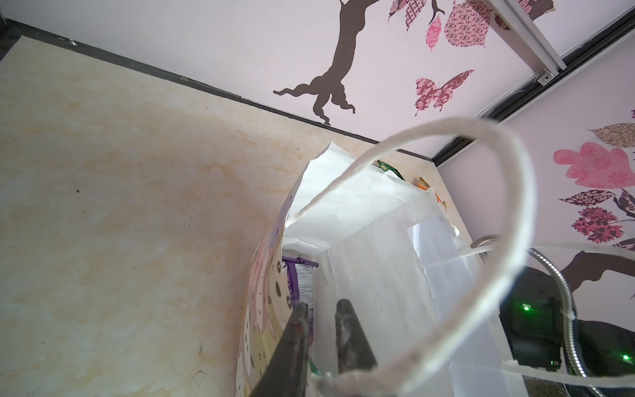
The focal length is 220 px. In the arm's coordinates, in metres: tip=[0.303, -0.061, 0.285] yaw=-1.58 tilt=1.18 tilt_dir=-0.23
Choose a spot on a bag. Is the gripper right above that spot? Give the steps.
Bag: at (360, 206)
Going straight down, the gripper lands at: (257, 341)
Error right in the image ≈ 0.084 m
Error up in the image ≈ 0.116 m
Image right, in the arm's axes = (cos(yaw), sin(yaw)) = (cos(-1.58), sin(-1.58)) = (-0.009, -1.000)
Image up, in the arm's axes = (-sin(yaw), cos(yaw)) = (1.000, -0.009)
Move = error right · image right + error up · image up = 0.084 · (-0.009, -1.000) + 0.116 · (1.000, -0.009) = (0.115, -0.085) m
Goal = tip + move = (0.303, -0.061) + (0.115, -0.085) = (0.418, -0.146) m
Distance to move = √(0.115² + (-0.085)²) = 0.143 m
Lined up (within 0.02 m)? 0.143 ≥ 0.02, so no
